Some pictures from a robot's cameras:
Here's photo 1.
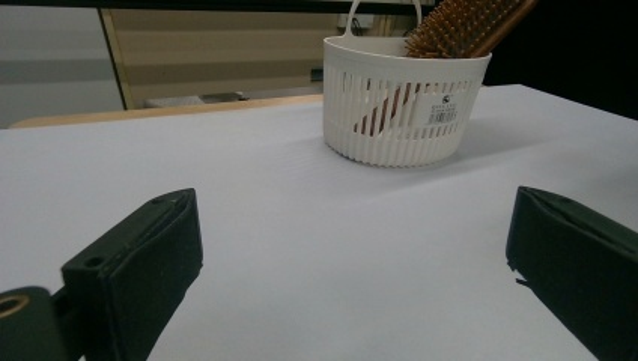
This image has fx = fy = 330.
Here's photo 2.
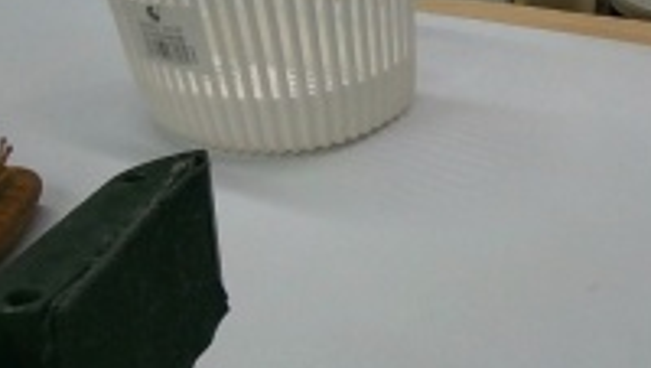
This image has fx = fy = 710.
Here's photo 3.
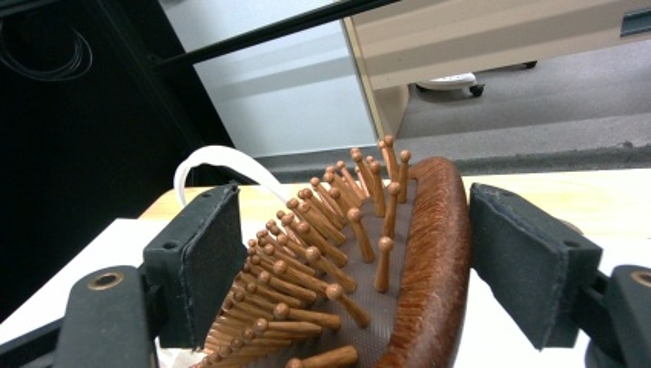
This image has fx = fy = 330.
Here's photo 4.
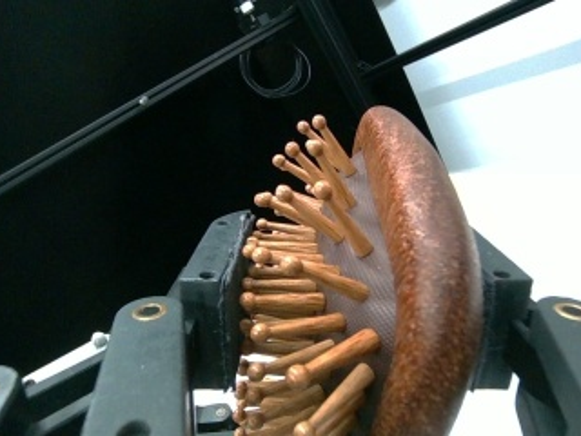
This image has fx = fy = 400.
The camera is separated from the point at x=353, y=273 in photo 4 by 89 mm.
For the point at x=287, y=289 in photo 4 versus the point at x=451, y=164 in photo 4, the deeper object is the point at x=451, y=164 in photo 4.
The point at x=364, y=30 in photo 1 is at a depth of 1546 mm.
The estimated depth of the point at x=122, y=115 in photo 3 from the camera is 1321 mm.
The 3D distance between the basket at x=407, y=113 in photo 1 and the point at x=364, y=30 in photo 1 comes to 1436 mm.
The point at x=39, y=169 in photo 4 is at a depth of 1083 mm.
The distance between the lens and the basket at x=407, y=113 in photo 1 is 276 mm.
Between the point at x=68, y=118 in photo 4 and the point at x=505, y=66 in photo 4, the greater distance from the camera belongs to the point at x=505, y=66 in photo 4.
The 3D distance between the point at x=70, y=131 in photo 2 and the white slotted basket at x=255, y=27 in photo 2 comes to 140 mm.
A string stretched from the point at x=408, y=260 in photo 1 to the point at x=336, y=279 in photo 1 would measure 50 mm.
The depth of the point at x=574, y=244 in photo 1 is 71 mm.
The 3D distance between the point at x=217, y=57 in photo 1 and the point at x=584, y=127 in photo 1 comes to 1281 mm.
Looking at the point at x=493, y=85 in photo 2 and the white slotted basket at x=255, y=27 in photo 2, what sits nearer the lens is the white slotted basket at x=255, y=27 in photo 2.
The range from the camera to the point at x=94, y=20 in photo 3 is 1183 mm.
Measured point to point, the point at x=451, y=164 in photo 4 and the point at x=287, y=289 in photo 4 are 1862 mm apart.
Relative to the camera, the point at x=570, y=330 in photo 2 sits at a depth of 214 mm.
